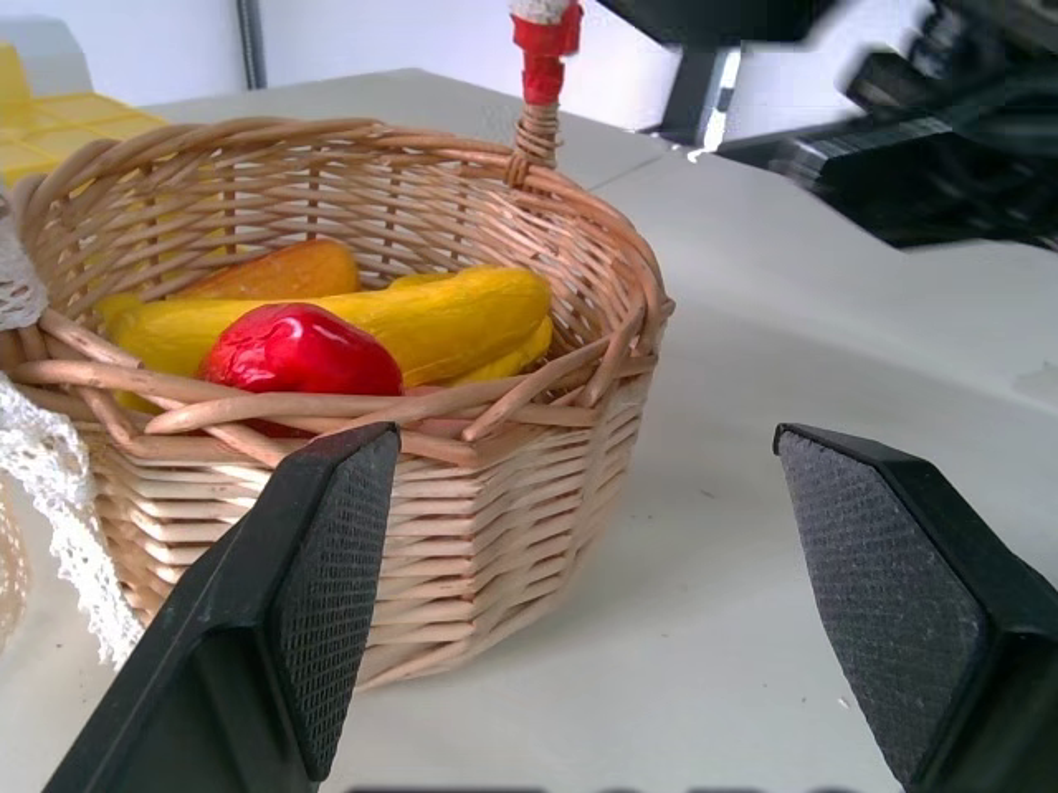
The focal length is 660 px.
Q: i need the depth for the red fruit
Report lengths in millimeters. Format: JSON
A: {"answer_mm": 128}
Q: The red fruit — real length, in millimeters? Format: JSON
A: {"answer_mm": 36}
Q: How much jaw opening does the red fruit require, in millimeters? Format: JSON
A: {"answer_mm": 18}
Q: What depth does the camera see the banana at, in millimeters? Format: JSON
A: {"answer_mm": 209}
